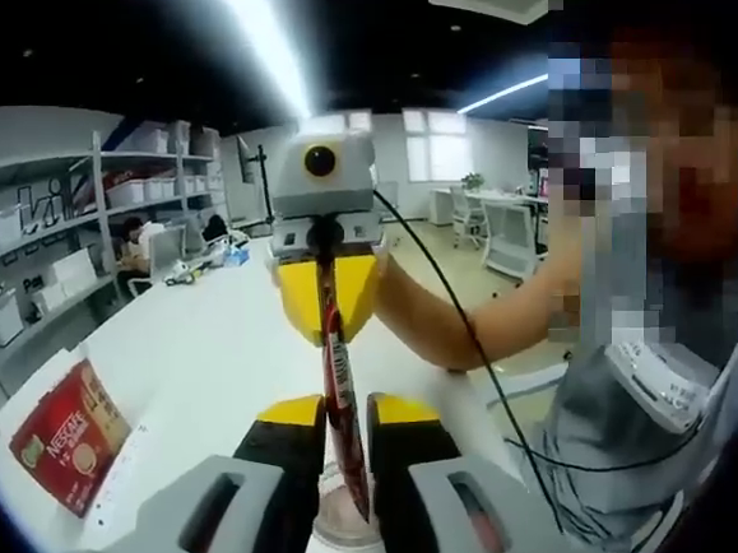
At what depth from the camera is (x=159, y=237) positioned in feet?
5.331

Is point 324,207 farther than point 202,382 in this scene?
No

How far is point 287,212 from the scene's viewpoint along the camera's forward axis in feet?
0.696

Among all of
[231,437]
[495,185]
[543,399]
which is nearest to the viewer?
[231,437]

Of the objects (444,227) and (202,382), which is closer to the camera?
(202,382)

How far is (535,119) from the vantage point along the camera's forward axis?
13.050 feet

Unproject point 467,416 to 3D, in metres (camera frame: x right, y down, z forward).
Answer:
(0.154, 0.216, 0.357)

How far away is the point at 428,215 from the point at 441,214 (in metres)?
0.431

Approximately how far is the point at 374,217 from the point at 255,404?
38.9 cm

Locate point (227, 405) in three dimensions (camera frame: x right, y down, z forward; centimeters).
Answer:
(-25.1, 23.4, 39.3)

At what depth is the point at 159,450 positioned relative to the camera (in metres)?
0.266

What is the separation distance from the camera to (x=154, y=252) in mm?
1613

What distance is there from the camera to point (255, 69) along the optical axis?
2.248 m

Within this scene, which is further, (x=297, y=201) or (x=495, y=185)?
(x=495, y=185)

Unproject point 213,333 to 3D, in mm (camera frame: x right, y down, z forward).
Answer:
(-415, 155, 624)

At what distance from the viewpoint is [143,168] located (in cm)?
216.8

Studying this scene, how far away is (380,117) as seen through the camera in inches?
172.48

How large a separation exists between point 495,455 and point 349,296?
0.321 m

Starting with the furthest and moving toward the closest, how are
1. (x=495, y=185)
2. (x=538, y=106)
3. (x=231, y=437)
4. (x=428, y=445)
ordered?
(x=495, y=185), (x=538, y=106), (x=231, y=437), (x=428, y=445)

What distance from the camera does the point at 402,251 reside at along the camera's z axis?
365.0 cm

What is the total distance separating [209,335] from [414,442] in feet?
2.300

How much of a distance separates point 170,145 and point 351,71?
101.57 inches

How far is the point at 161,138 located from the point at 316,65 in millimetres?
2096
